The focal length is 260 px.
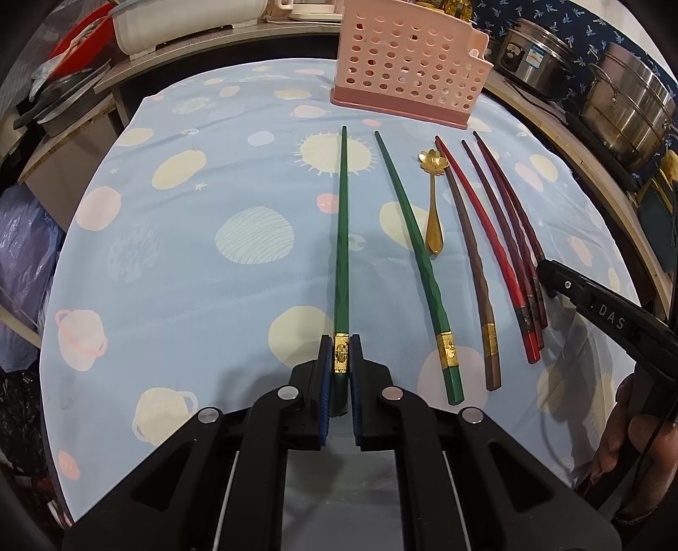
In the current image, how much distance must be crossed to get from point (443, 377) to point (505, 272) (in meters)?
0.093

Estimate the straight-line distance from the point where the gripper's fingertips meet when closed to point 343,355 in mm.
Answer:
12

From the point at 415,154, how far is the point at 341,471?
24.8cm

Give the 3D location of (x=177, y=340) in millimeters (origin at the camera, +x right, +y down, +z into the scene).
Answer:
(-85, 34, 116)

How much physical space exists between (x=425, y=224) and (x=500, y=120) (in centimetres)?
34.8

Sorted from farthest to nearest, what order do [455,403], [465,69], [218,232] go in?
[465,69] → [218,232] → [455,403]

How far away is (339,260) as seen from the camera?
0.150 metres

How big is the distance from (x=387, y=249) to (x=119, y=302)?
174 millimetres

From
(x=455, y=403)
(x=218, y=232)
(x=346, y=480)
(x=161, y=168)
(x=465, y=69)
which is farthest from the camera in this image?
(x=465, y=69)

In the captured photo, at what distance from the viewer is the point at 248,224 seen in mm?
157

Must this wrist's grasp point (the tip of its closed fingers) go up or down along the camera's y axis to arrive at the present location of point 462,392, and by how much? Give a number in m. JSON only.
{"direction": "down", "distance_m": 0.028}

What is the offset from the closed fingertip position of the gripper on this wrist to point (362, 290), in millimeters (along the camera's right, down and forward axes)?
(13, -27, 13)

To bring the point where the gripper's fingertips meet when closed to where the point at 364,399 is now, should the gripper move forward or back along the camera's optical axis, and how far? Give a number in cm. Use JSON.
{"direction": "back", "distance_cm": 5.6}

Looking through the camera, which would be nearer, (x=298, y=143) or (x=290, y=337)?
(x=290, y=337)

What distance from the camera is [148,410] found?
0.094 meters

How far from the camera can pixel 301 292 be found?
5.46 inches

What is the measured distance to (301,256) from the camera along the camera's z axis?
0.150 m

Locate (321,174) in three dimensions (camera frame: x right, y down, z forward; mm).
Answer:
(-14, -77, 188)

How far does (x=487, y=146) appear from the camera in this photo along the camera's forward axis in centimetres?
26.1

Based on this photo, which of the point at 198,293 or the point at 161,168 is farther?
the point at 161,168

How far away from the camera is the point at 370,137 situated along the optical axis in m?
0.225

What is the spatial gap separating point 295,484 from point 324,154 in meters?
0.227

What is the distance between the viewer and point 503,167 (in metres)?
0.241

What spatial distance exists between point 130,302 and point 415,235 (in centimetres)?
18.6

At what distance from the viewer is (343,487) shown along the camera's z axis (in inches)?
3.59

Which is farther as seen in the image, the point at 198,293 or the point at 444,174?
the point at 444,174

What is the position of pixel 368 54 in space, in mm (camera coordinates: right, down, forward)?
(31, -236, 204)
